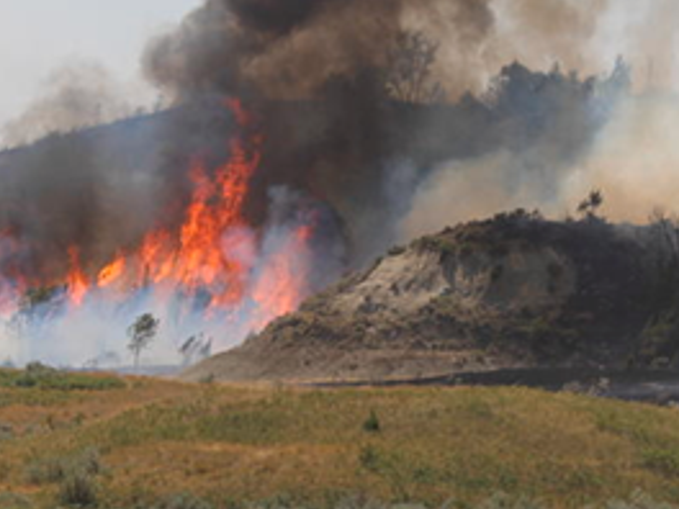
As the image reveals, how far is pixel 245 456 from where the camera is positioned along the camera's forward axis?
43.1m

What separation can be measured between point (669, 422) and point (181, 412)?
64.9 feet

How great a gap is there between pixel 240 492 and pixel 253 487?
560mm

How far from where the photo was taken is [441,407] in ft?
157

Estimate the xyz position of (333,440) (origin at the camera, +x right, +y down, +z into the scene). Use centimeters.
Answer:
(-21, 670, 4490)

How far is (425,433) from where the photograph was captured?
45.1 metres

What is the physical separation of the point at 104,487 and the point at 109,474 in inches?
81.0

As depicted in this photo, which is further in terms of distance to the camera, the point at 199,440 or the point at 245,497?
the point at 199,440

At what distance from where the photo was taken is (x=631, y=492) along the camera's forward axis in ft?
130

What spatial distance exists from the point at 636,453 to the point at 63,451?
21135 mm

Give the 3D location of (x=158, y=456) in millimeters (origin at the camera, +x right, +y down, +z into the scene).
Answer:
(-6307, 7064, 44051)

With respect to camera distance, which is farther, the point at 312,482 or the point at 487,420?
the point at 487,420

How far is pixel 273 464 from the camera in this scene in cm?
4134

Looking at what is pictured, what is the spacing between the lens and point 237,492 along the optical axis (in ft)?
127

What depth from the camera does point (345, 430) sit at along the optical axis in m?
46.0

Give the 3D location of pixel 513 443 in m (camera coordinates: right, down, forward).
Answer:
(6.19, 6.74, 44.16)

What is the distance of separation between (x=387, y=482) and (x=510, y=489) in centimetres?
398

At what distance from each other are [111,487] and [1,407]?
36961 millimetres

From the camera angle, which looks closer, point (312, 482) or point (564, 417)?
point (312, 482)

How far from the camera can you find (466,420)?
46.5m

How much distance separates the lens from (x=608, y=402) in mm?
53708
